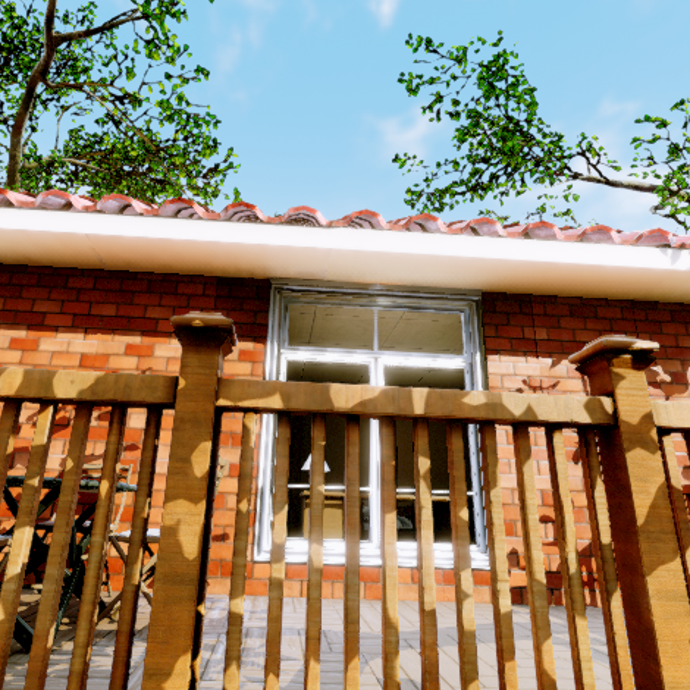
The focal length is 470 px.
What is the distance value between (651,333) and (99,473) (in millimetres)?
5156

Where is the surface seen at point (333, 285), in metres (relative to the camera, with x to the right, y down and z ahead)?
(-0.12, -0.55, 4.45)

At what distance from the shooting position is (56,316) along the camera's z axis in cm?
399

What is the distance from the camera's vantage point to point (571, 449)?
169 inches

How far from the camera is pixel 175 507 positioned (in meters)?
0.97

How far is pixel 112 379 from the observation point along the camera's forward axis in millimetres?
1048

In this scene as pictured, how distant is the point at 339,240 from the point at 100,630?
3.12 meters

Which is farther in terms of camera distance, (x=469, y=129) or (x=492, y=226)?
(x=469, y=129)

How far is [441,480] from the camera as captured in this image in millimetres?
8774

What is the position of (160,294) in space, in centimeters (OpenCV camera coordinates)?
(-171, -46, 420)

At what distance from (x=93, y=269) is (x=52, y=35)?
990 cm

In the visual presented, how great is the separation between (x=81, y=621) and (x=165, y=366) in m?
3.28

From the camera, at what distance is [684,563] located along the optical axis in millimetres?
1130

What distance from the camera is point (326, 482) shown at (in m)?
8.46

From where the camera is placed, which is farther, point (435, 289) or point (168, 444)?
point (435, 289)

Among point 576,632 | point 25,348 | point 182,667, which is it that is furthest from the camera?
point 25,348

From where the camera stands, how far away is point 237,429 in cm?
391

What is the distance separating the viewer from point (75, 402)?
1.05 metres

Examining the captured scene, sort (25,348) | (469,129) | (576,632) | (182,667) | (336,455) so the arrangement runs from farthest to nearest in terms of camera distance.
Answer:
(469,129), (336,455), (25,348), (576,632), (182,667)

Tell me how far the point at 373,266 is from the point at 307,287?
2.16ft

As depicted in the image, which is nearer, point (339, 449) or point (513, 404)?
point (513, 404)

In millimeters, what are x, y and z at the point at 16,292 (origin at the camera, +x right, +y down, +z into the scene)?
(-2985, -472, 4008)

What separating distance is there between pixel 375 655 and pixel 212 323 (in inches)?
77.9
